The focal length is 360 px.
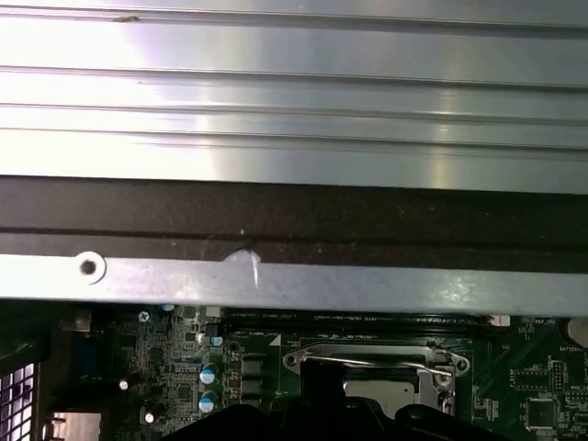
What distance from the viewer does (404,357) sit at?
7.80 inches

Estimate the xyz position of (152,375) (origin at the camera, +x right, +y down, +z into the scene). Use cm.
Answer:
(-7.8, 8.3, 19.9)

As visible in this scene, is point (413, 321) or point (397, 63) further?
point (397, 63)

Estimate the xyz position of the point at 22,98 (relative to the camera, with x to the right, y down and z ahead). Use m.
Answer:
(-0.165, -0.077, 0.218)

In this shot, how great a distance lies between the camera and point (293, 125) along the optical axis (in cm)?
21.9

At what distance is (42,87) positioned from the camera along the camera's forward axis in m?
0.218

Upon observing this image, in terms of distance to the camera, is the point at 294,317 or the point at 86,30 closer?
the point at 294,317

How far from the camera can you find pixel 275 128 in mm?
219

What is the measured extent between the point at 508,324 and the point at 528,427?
0.219 ft

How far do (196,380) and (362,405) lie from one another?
12.1cm

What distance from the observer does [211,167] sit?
8.58 inches

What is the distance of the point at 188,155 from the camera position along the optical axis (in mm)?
218

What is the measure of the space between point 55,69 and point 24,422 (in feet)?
0.634

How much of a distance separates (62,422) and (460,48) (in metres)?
0.295

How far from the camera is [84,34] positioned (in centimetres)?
22.0

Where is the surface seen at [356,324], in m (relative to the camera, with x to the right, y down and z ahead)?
(0.035, 0.054, 0.199)

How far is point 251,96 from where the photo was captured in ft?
0.717

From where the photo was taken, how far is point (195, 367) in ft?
0.654

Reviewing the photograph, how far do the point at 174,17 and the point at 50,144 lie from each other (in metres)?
0.108

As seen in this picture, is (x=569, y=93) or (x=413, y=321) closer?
(x=413, y=321)

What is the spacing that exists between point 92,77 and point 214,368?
0.613ft
